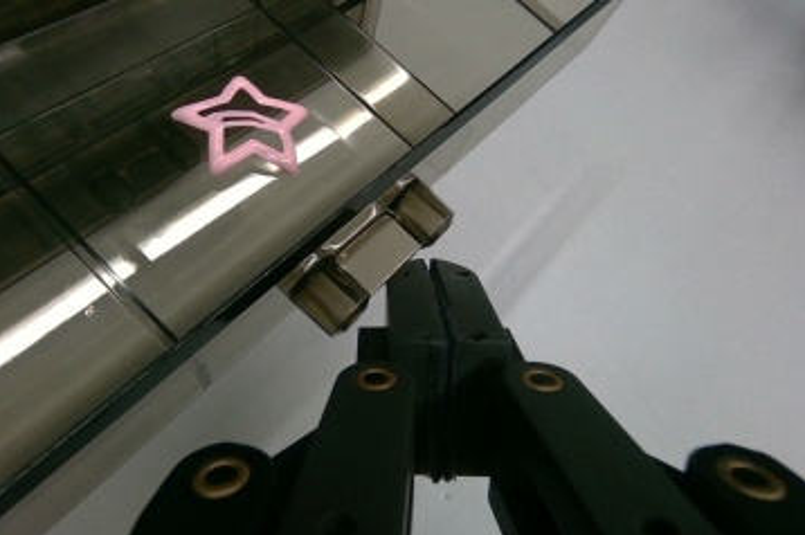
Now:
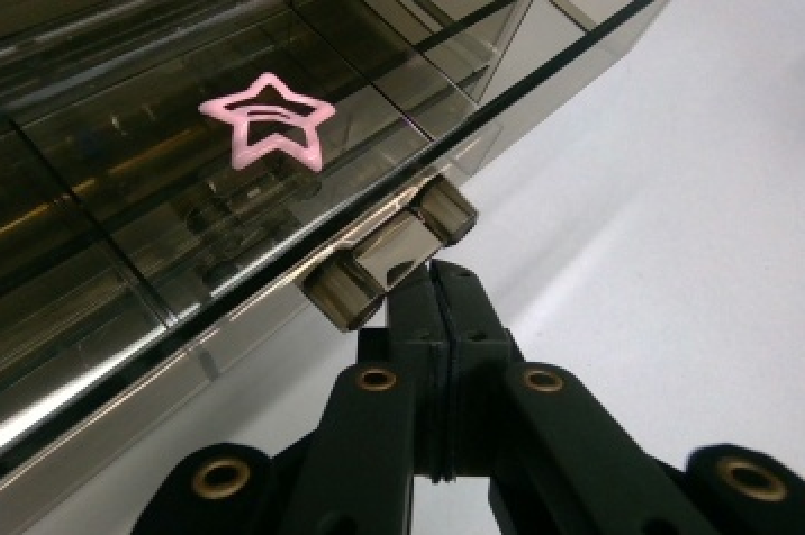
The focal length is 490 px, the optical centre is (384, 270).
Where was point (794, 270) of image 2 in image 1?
[701, 179]
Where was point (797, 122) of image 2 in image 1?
[702, 48]
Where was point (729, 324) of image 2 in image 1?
[637, 229]
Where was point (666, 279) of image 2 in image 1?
[573, 190]
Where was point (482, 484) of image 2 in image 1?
hidden
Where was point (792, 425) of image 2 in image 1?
[699, 317]
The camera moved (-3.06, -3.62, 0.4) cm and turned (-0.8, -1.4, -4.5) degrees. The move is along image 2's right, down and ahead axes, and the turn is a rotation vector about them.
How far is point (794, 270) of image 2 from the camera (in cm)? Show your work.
Match in image 1: (701, 179)
Lens distortion: small
Corrected for the turn = (701, 179) rotated by (0.8, 1.4, 4.5) degrees = (726, 196)
Shift in y = 196 - 270 = -74 px
Pixels from centre = 196 - 270 = -74 px
Depth = (focal length * move down - pixels from centre * move ahead) / shift = (490 * (-3.62) - (-74) * 0.4) / (-74) = (-1773.8 - (-29.6)) / (-74) = -1744.2 / (-74) = 23.6 cm
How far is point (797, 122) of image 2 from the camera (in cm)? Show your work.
Match in image 1: (702, 48)
Lens distortion: small
Corrected for the turn = (702, 48) rotated by (0.8, 1.4, 4.5) degrees = (739, 63)
Shift in y = 63 - 122 = -59 px
Pixels from centre = 63 - 270 = -207 px
Depth = (focal length * move down - pixels from centre * move ahead) / shift = (490 * (-3.62) - (-207) * 0.4) / (-59) = (-1773.8 - (-82.8)) / (-59) = -1691 / (-59) = 28.7 cm
